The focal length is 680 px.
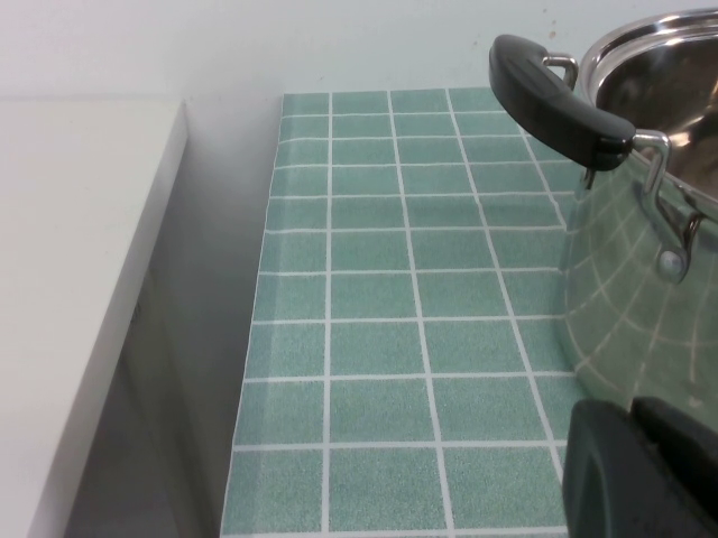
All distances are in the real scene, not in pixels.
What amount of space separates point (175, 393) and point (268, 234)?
14.64 inches

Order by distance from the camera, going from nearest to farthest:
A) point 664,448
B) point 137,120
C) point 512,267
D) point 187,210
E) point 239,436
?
point 664,448 < point 239,436 < point 512,267 < point 137,120 < point 187,210

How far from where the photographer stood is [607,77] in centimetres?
29.4

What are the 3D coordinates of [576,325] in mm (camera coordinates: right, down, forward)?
(101, 22, 310)

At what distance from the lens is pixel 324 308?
1.169 ft

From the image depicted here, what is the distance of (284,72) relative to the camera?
55.5 centimetres

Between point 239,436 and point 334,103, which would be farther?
point 334,103

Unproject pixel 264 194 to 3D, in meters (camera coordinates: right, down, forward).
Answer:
(-0.084, -0.077, 0.626)

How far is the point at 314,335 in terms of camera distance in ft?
1.119

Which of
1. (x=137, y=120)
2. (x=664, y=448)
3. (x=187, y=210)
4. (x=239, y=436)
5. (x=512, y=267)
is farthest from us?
(x=187, y=210)

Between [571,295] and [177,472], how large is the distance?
1.733 ft

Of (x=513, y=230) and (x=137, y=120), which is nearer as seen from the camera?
(x=513, y=230)

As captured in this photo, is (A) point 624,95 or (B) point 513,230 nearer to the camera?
(A) point 624,95

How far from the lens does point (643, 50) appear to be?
31.0cm

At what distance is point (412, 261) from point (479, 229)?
0.178ft

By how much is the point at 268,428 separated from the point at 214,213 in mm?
374

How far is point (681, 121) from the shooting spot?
34.6cm

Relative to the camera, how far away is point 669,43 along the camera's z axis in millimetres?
319

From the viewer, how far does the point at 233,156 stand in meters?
0.602

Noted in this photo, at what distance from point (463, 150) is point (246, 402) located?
0.872 ft

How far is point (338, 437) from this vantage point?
0.964ft

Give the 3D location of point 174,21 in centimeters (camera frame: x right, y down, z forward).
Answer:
(-14.0, -20.0, 53.1)

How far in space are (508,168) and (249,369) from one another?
0.803 ft
